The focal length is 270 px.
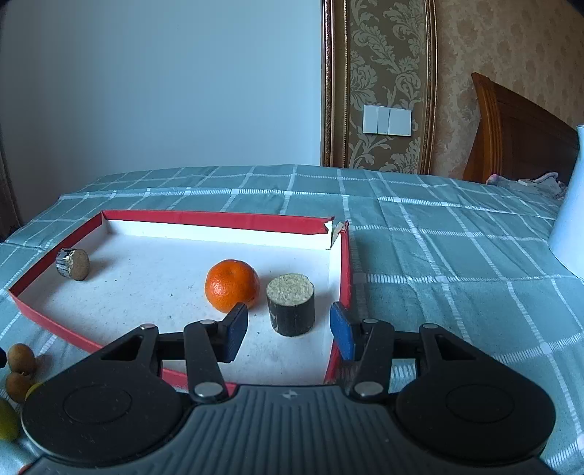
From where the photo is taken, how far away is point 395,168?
839 mm

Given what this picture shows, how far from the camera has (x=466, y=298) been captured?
0.727 ft

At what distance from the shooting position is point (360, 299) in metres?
0.229

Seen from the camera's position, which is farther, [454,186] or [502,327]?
[454,186]

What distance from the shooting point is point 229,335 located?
0.316 ft

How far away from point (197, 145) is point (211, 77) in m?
0.220

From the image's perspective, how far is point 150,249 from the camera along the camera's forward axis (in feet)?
0.953

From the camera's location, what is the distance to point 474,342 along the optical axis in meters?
0.176

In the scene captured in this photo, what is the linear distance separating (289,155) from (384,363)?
83.8 centimetres

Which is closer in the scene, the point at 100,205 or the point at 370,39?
the point at 100,205

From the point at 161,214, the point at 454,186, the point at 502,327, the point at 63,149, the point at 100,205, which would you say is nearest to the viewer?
the point at 502,327

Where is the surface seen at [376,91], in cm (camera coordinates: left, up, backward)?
(-26.0, 45.5, -70.2)

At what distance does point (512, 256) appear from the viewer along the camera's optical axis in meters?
0.280

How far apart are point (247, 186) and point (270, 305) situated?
334 millimetres

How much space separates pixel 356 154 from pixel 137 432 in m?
0.850

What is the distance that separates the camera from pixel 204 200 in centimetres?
42.7

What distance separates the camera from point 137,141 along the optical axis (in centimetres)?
73.3

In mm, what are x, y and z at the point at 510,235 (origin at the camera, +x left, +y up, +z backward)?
(-348, 12, -327)

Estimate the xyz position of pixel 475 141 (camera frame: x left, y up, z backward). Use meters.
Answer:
(-0.731, 0.402, -0.838)

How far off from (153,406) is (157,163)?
0.886 meters

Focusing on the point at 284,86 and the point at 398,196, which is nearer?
the point at 398,196

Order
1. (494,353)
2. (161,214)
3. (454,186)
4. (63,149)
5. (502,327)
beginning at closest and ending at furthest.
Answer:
(494,353) → (502,327) → (161,214) → (454,186) → (63,149)

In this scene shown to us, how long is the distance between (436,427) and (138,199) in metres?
0.523
